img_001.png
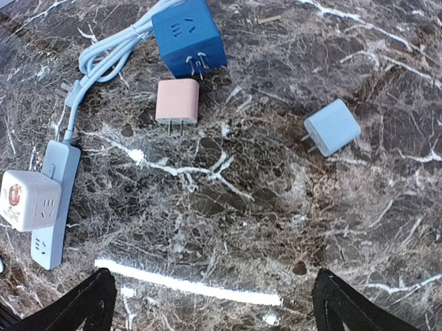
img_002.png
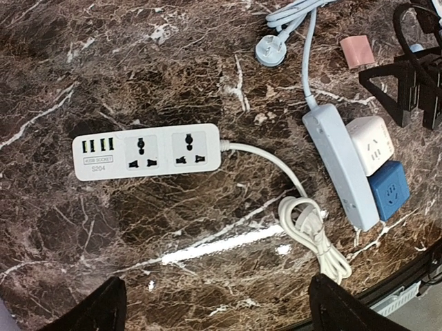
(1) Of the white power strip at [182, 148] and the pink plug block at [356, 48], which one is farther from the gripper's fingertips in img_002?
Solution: the pink plug block
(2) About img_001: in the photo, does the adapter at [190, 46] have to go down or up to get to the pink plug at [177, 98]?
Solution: down
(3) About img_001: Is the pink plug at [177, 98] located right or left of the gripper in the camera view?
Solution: left
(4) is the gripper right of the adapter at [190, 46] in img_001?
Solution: yes
